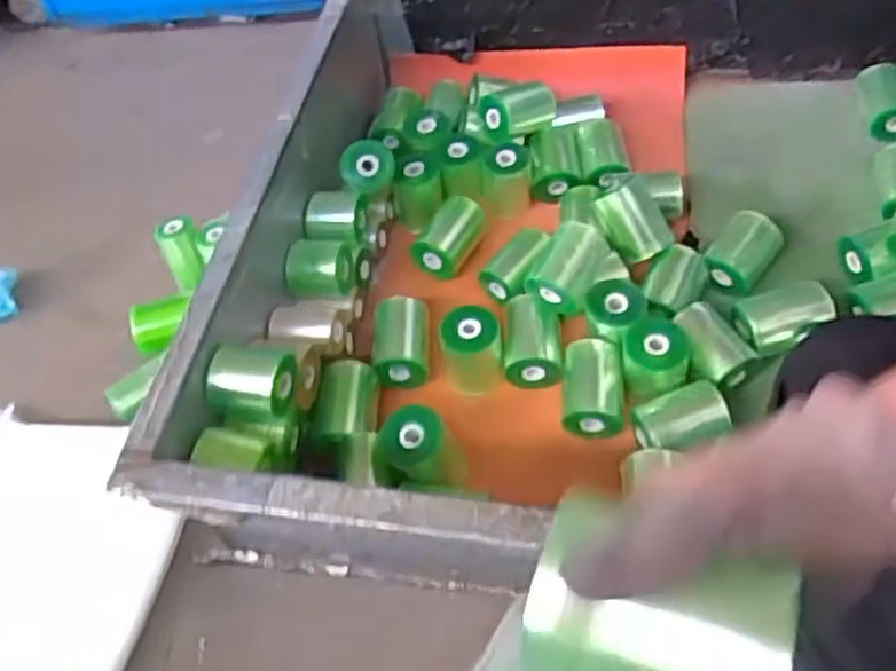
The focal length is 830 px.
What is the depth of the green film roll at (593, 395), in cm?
86.8
